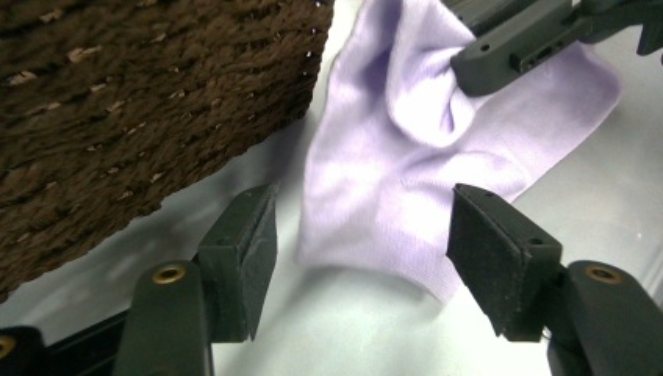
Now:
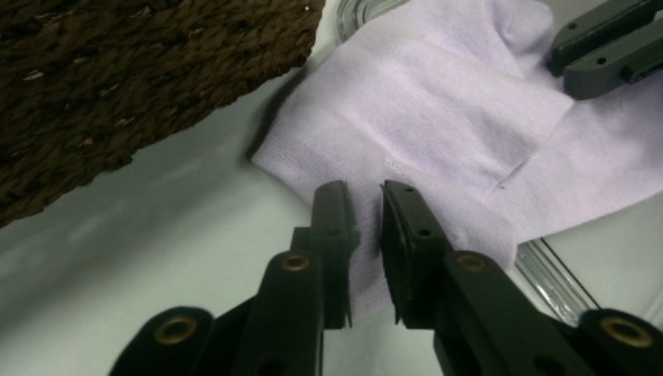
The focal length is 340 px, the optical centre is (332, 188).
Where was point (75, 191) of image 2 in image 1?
[113, 235]
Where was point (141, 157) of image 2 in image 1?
[169, 202]
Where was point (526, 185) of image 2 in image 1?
hidden
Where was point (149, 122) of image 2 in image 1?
[177, 175]
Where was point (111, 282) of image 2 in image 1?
hidden
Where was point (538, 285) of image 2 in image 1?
hidden
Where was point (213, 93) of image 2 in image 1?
[228, 147]
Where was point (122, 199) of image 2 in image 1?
[152, 240]
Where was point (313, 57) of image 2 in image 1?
[311, 109]
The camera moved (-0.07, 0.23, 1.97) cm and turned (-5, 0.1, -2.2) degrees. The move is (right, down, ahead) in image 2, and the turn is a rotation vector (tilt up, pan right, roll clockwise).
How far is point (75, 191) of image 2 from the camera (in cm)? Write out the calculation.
Match in image 1: (113, 235)
Lens distortion: small
Corrected for the turn = (113, 235) rotated by (5, -0.1, 2.2) degrees = (113, 197)
Parallax in x = 113 - 75 = 38 px
Pixels from centre = 113 - 332 = -219 px
Depth = (focal length * move right - pixels from centre * move ahead) / parallax = (340 * (-0.07) - (-219) * 1.97) / 38 = (-23.8 - (-431.43)) / 38 = 407.63 / 38 = 10.7 cm
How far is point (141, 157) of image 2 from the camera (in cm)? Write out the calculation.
Match in image 1: (169, 202)
Lens distortion: small
Corrected for the turn = (169, 202) rotated by (5, -0.1, 2.2) degrees = (168, 166)
Parallax in x = 168 - 141 = 27 px
Pixels from centre = 168 - 332 = -164 px
Depth = (focal length * move right - pixels from centre * move ahead) / parallax = (340 * (-0.07) - (-164) * 1.97) / 27 = (-23.8 - (-323.08)) / 27 = 299.28 / 27 = 11.1 cm
